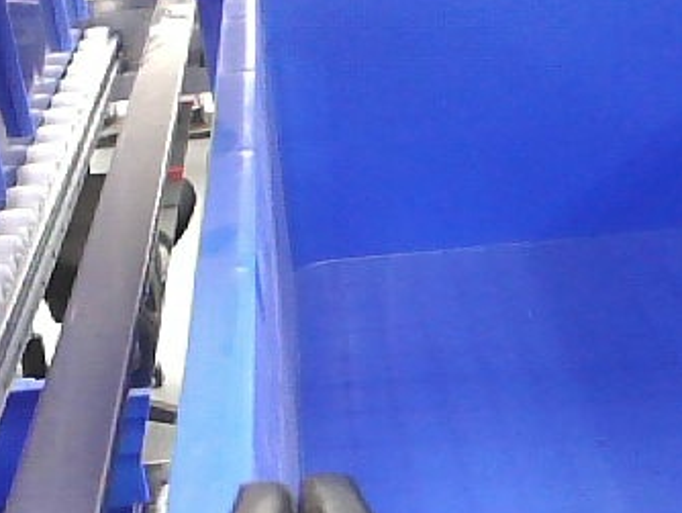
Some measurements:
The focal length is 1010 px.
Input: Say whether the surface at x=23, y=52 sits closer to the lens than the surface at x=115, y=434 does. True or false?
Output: false
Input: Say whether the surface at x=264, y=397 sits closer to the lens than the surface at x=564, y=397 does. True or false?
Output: true
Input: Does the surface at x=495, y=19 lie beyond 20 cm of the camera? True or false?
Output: true
